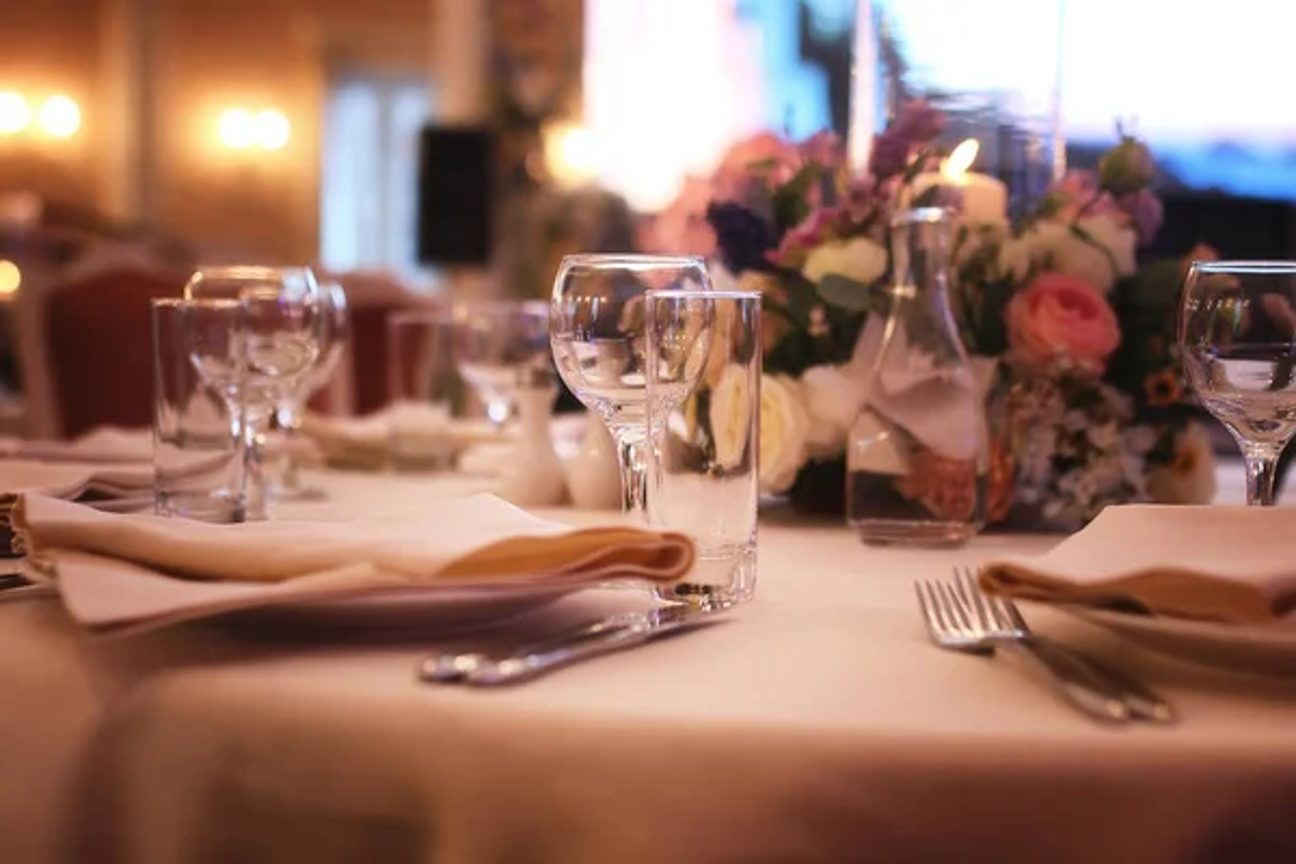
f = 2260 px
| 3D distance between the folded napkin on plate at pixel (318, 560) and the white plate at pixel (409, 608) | 0.05 m |
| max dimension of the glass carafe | 0.19 m |
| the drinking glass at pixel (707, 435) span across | 0.05 m |
